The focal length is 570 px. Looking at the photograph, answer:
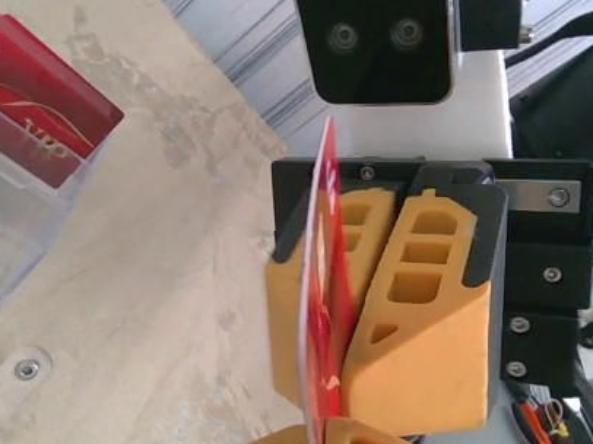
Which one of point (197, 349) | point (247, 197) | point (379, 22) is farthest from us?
point (247, 197)

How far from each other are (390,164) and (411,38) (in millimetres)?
37

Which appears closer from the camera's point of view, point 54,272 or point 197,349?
point 54,272

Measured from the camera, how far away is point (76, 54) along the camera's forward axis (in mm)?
492

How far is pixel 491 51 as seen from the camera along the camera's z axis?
157 mm

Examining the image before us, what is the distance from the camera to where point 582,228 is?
16.6 centimetres

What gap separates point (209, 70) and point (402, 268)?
584 millimetres

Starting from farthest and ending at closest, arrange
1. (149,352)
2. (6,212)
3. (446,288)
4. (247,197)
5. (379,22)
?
(247,197) > (149,352) > (6,212) > (379,22) > (446,288)

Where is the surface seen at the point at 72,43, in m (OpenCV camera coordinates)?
(-0.192, -0.153, 0.495)

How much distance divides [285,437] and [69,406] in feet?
0.91

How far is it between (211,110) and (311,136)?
0.19m

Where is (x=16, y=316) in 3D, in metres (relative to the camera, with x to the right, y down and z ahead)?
(-0.159, 0.054, 0.325)

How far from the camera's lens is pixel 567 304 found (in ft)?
0.55

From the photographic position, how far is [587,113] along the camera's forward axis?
219 mm

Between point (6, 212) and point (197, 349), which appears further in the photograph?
point (197, 349)

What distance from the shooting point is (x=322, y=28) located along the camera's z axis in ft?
0.53

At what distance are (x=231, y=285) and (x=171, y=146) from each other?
0.14 metres

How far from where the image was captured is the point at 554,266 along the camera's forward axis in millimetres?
167

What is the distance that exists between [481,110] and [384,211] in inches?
1.88

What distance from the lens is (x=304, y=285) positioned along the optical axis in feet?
0.26

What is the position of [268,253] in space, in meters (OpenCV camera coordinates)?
(-0.028, 0.031, 0.564)

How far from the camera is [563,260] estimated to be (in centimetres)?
16.5

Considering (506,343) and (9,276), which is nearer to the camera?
(506,343)
